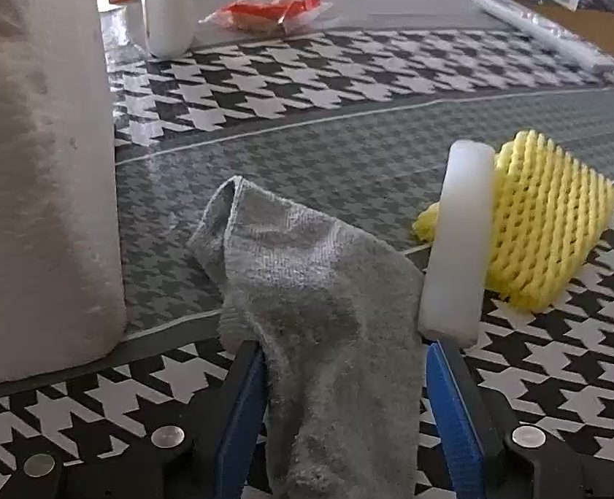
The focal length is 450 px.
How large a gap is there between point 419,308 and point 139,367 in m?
0.10

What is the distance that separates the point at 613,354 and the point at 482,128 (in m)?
0.16

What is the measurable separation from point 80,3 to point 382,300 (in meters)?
0.15

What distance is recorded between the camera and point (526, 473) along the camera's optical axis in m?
0.07

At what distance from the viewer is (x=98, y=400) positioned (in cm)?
13.2

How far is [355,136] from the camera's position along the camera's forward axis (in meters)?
0.24

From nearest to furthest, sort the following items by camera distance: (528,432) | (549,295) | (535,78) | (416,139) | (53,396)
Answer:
1. (528,432)
2. (53,396)
3. (549,295)
4. (416,139)
5. (535,78)

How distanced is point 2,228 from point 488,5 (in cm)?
52.1

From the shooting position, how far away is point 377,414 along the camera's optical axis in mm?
123

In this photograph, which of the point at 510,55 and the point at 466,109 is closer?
the point at 466,109

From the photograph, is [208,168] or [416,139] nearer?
[208,168]

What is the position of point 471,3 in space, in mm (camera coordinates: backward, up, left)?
(-466, 303, -196)

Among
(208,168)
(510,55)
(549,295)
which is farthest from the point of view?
(510,55)

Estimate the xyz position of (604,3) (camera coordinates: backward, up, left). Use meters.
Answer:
(-0.691, 0.522, -0.616)

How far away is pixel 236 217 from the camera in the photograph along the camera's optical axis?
6.05 inches

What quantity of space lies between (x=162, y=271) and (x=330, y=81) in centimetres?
17.8

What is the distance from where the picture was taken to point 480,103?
0.915ft

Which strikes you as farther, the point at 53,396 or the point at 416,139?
the point at 416,139

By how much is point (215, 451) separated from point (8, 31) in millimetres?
89

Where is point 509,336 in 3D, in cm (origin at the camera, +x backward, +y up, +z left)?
(-15.6, -3.4, -7.6)

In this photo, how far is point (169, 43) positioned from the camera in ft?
0.95

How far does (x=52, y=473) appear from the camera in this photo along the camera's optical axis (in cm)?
6.6

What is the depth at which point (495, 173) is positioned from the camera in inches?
7.83
